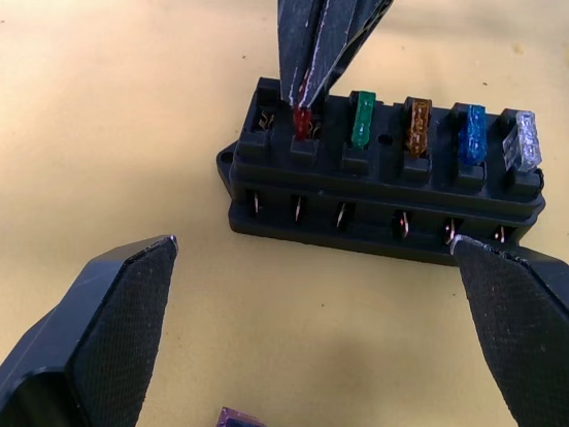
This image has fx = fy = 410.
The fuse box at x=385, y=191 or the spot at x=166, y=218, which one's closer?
the fuse box at x=385, y=191
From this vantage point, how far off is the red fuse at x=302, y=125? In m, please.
0.121 m
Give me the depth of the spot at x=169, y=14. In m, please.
0.201 m
